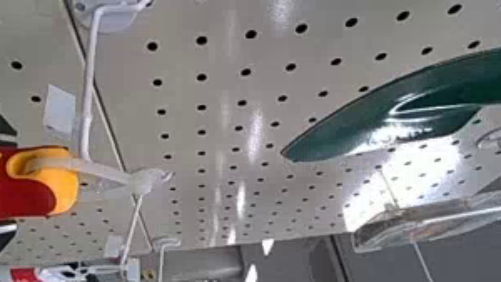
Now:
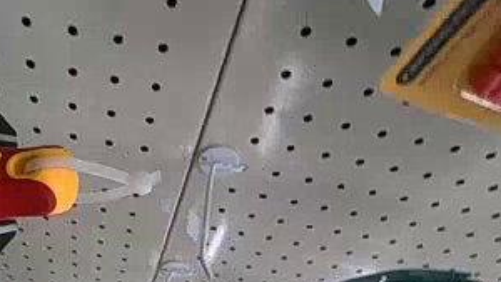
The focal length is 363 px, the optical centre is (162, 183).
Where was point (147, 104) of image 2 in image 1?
out of view
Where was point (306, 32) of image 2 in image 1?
out of view
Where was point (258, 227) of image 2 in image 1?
[220, 92]
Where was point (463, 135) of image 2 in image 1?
out of view
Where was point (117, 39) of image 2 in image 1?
out of view
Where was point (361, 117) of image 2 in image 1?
out of view
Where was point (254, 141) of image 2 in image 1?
out of view
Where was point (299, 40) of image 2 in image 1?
out of view
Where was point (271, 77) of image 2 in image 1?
out of view
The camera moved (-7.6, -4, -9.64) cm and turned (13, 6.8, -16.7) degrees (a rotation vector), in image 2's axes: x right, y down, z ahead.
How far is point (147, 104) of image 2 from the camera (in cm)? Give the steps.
Match in image 1: out of view, so can't triangulate
Depth by eye ~ 26.4 cm
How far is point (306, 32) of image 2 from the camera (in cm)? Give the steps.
Match in image 1: out of view, so can't triangulate
Depth by eye ~ 22.0 cm
